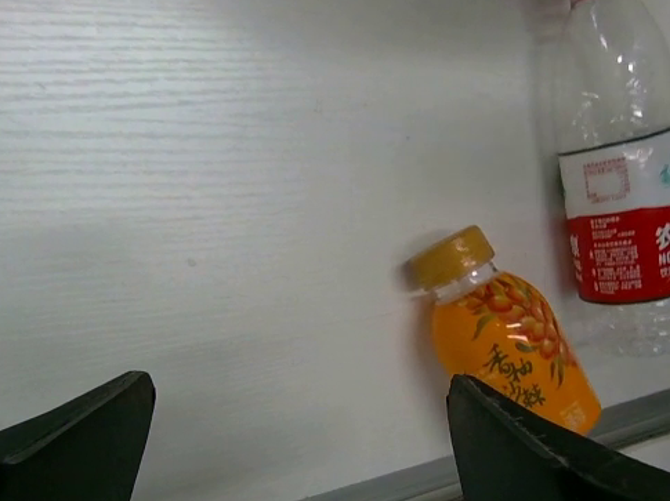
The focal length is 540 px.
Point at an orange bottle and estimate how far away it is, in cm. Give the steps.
Location: (498, 333)
Opposite edges: (447, 371), (554, 316)
Apparent size = √((554 - 447)² + (371 - 316)²) = 120 px
True size ≈ 5.8 cm
Distance from the camera = focal length × true size / apparent size = 540 × 5.8 / 120 = 26.1 cm
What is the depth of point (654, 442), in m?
0.394
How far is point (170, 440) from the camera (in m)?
0.257
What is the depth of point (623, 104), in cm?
28.0
